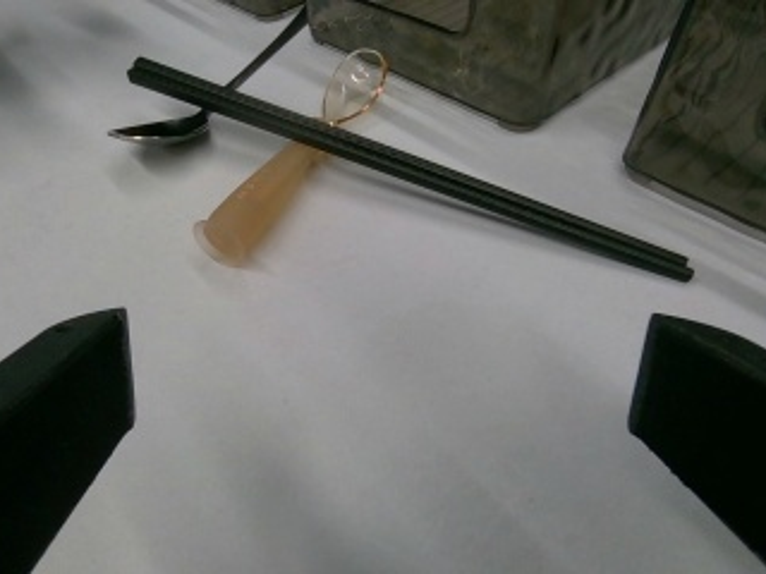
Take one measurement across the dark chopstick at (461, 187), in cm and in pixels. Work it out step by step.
Real size ≈ 23.4 cm
Edge pixels: (132, 67), (692, 272)
Apparent size = sqrt((692 - 132)^2 + (272 - 67)^2) = 596 px
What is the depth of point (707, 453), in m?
0.08
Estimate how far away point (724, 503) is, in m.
0.07
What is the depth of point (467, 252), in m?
0.18
